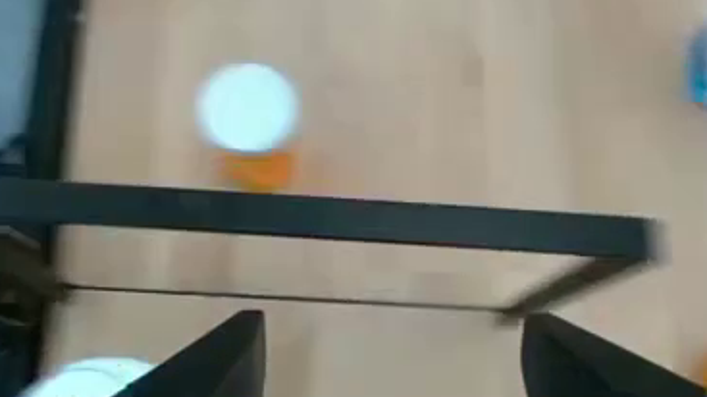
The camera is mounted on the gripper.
A vertical line starts at the photo's centre and slides sideways. To reach a side edge without ever crossing the white cap @ x=245, y=101, which way should it slide, right or left?
Right.
Measured horizontally, which side edge of the photo is a shorter distance from the white cap @ x=245, y=101: left or right?
Left.
